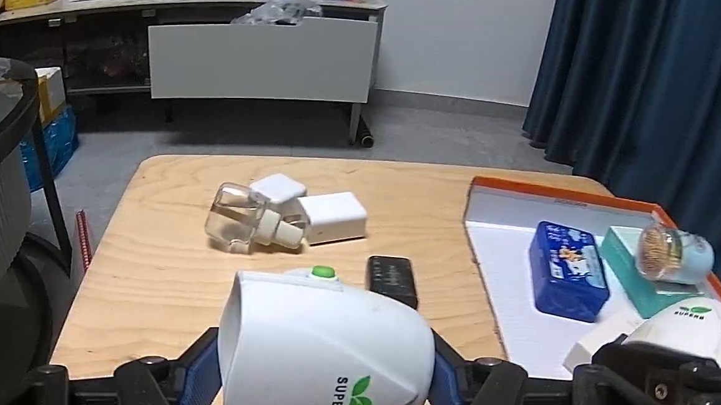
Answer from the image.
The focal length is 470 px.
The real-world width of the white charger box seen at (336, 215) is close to 5.2cm.
